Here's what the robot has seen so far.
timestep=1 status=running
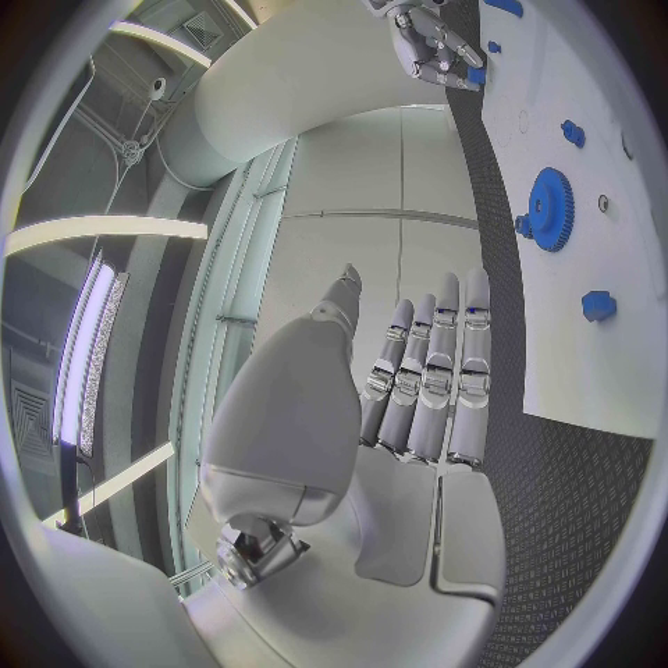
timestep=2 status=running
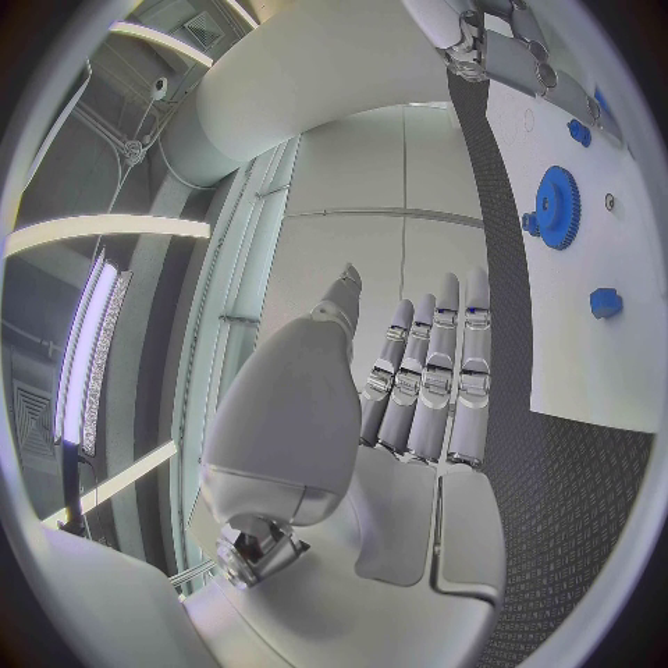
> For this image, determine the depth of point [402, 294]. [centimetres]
93.5 cm
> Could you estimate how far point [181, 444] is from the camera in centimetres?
131.3 cm
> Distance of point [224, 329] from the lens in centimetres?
175.6 cm
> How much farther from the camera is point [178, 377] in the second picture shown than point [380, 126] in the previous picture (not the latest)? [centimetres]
28.2 cm
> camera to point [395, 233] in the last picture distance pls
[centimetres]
98.3 cm
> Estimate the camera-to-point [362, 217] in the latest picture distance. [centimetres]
106.2 cm
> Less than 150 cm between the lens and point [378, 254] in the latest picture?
yes
